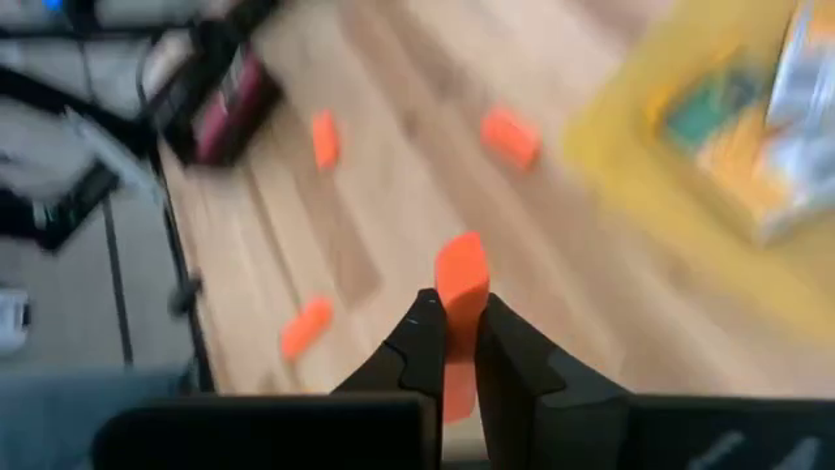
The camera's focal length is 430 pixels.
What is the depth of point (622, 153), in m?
0.303
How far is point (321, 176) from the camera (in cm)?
44.1
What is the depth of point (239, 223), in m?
0.488
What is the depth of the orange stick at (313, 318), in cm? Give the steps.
Physical size ≈ 6.6 cm
Edge pixels: (282, 350), (330, 302)
Size in the image = √((330 - 282)² + (350 - 302)²) = 68 px
Distance = focal length × physical size / size in the image = 430 × 6.6 / 68 = 41.7 cm
